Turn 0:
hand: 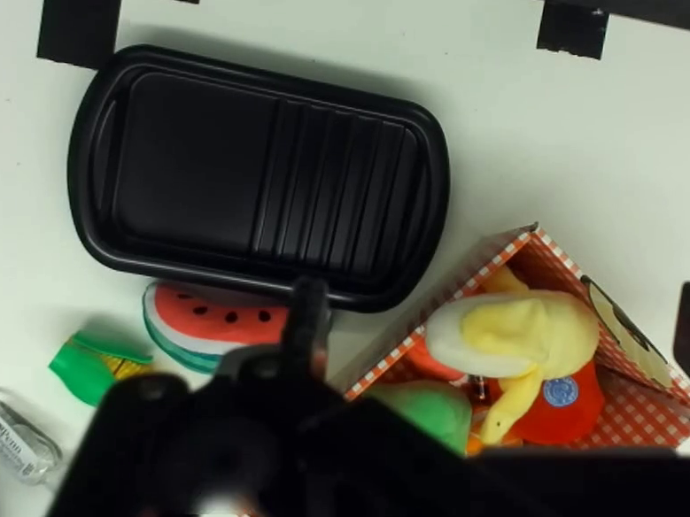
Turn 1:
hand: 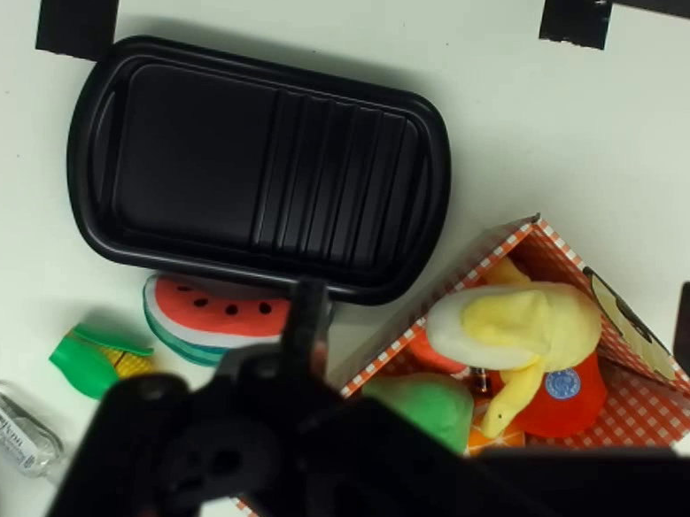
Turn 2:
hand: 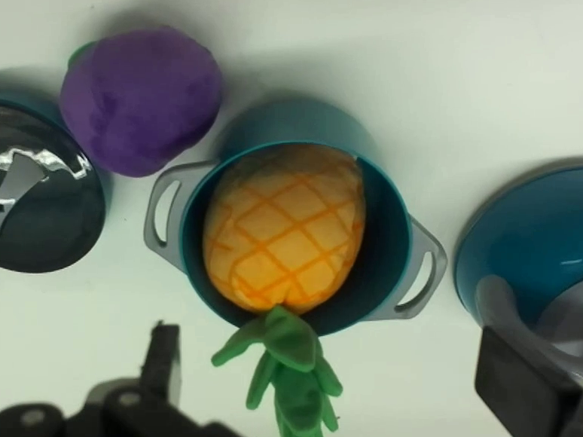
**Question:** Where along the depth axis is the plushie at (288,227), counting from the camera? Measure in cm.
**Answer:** 25 cm

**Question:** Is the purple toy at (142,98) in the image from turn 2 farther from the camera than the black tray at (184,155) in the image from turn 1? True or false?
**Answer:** False

